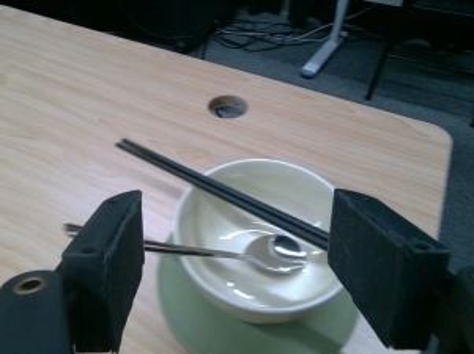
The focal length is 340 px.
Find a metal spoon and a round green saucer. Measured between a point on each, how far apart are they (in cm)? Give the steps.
Metal spoon: at (273, 254), depth ≈ 25.3 cm
Round green saucer: at (285, 350), depth ≈ 23.6 cm
Offset in the image plane ≈ 6.4 cm
Depth offset = 25.3 - 23.6 = 1.7 cm
Distance = sqrt(offset in the image plane^2 + depth offset^2) = sqrt(6.4^2 + 1.7^2) = 6.6 cm
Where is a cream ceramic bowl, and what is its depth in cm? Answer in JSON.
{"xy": [266, 298], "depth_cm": 24.5}
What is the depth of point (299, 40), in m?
1.863
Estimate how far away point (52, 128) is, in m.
0.403
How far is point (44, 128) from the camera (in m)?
0.404
